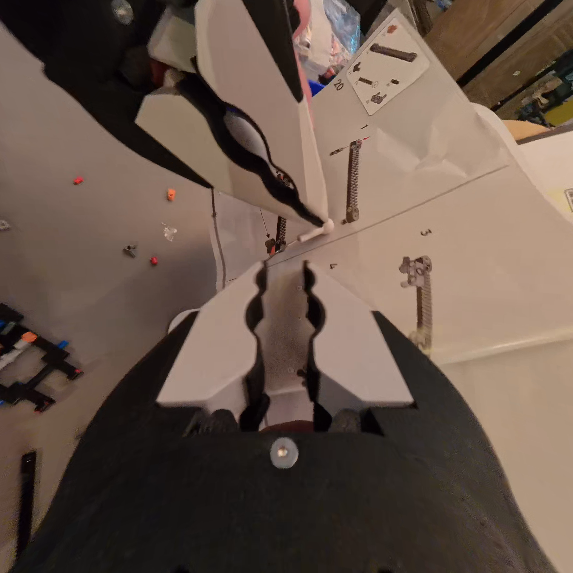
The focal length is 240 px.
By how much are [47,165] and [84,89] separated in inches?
11.48

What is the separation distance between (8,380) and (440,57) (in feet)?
11.931

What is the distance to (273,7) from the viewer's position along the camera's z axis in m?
0.077

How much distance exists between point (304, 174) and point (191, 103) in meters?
0.055

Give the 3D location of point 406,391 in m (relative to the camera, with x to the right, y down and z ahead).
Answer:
(0.033, 0.029, 0.066)

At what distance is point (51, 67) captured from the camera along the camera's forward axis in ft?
0.298

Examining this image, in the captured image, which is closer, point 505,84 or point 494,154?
point 494,154

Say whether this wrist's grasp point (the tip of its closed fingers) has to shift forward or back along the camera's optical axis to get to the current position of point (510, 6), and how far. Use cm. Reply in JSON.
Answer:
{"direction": "forward", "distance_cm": 175.9}

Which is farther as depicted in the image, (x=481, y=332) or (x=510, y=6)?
(x=510, y=6)

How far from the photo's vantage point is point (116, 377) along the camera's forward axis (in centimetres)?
27.6

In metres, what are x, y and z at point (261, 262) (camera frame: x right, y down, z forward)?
(-0.013, -0.013, 0.125)

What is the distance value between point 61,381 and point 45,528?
29.3 centimetres

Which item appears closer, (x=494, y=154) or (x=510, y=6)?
(x=494, y=154)

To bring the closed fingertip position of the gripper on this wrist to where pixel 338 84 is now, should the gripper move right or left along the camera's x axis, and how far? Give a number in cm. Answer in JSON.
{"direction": "right", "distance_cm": 4.3}

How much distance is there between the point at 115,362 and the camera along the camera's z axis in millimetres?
278

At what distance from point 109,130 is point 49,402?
0.903 feet

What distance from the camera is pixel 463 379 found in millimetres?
131

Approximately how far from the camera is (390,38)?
176 millimetres

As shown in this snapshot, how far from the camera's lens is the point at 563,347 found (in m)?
0.119

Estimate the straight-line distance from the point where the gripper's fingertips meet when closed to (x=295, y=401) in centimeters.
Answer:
26.3

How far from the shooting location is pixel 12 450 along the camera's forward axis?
0.748 ft

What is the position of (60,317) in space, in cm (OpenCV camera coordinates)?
(-24.9, 3.5, 26.5)

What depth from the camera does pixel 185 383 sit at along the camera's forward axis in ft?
0.220

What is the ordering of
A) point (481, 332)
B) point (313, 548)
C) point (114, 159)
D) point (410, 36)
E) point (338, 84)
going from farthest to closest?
point (114, 159) → point (338, 84) → point (410, 36) → point (481, 332) → point (313, 548)

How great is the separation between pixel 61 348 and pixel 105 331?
0.040 m

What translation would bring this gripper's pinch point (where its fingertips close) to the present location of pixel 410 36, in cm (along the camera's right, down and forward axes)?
(8.6, -15.9, 1.5)

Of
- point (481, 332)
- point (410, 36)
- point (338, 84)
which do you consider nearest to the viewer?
point (481, 332)
